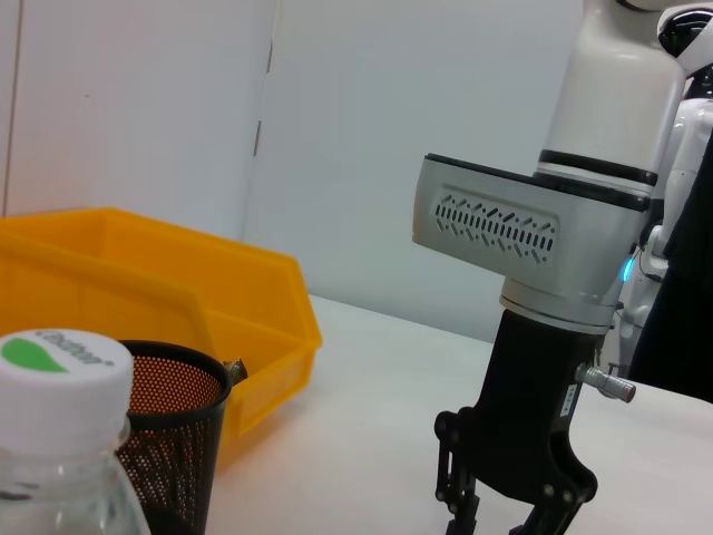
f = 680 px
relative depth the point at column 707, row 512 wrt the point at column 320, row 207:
-350 mm.
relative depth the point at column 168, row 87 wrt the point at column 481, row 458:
310 mm.
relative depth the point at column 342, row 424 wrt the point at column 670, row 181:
-1202 mm.
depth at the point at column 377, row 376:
649 mm.
